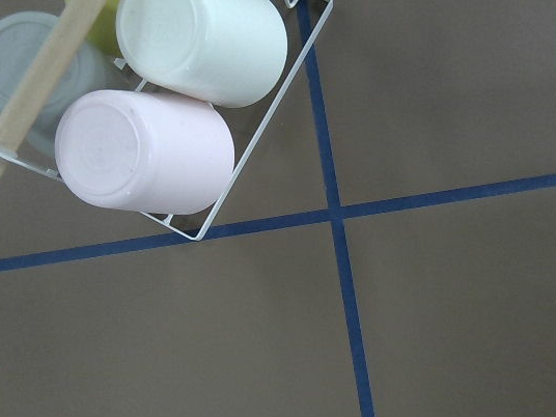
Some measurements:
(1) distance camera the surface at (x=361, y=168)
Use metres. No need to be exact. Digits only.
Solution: 0.38
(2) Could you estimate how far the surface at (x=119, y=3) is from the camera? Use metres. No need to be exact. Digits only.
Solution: 0.25
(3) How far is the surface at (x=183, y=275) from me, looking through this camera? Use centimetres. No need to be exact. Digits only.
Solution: 38
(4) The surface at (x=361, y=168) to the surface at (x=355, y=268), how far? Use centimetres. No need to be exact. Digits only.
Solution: 8
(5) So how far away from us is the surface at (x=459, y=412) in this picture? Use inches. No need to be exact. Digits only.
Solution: 14
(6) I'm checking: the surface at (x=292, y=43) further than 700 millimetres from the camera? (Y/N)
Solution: N.
